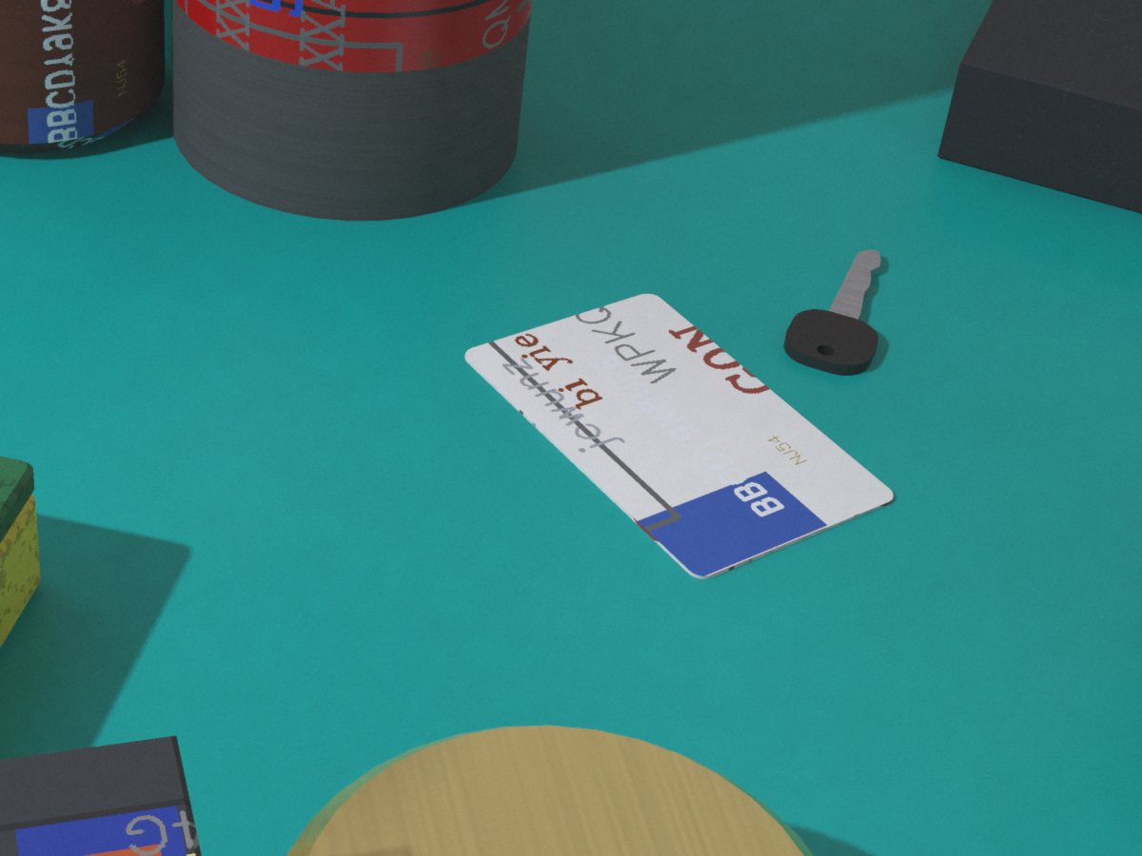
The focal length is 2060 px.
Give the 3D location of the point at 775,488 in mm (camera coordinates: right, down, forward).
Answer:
(42, 13, 430)

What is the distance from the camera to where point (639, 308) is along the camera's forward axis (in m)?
0.478

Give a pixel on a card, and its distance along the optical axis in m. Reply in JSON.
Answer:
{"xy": [679, 434], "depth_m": 0.441}

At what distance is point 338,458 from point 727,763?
10.8 centimetres

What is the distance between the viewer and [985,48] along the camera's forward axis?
0.541m

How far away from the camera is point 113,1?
0.487 m

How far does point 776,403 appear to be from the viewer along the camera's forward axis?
45.4 centimetres

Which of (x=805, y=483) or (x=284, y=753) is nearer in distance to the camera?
(x=284, y=753)

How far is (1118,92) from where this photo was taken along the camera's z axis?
0.529m

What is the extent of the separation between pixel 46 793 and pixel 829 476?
0.712ft

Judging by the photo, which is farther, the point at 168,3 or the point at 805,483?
the point at 168,3

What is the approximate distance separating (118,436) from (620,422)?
0.105 meters

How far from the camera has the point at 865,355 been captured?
1.538 feet

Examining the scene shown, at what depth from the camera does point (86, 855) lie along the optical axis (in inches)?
9.88

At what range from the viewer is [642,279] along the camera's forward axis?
48.9 cm

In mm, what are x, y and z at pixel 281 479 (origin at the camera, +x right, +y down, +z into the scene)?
(-58, 10, 416)

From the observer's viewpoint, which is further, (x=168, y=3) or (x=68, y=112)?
(x=168, y=3)

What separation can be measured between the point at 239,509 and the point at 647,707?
92 mm
